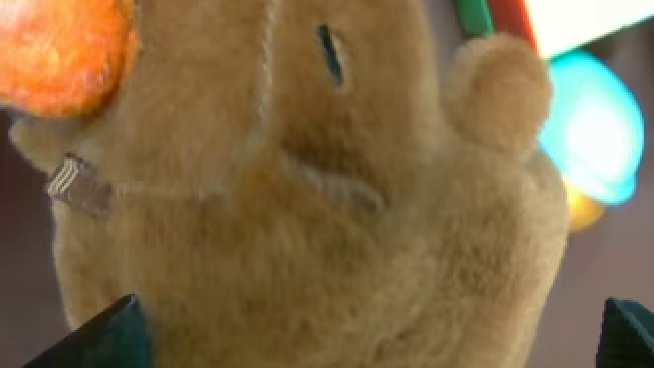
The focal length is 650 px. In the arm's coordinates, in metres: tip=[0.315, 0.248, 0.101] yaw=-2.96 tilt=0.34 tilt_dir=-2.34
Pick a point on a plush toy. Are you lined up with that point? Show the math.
Plush toy: at (307, 191)
Where the gripper would land: (382, 328)
Gap right in the image ≈ -0.010 m
Gap up in the image ≈ 0.019 m
Image right, in the arm's axes = (cos(yaw), sin(yaw)) = (cos(-2.96), sin(-2.96)) = (-0.984, -0.181)
Image up, in the arm's axes = (-sin(yaw), cos(yaw)) = (0.181, -0.984)
Move = gap right × image right + gap up × image up = -0.010 × (-0.984, -0.181) + 0.019 × (0.181, -0.984) = (0.013, -0.017) m
New position = tip + move = (0.315, 0.248) + (0.013, -0.017) = (0.328, 0.231) m
Distance to move = √(0.013² + (-0.017)²) = 0.021 m
Lined up (within 0.02 m)? 0.021 ≥ 0.02, so no
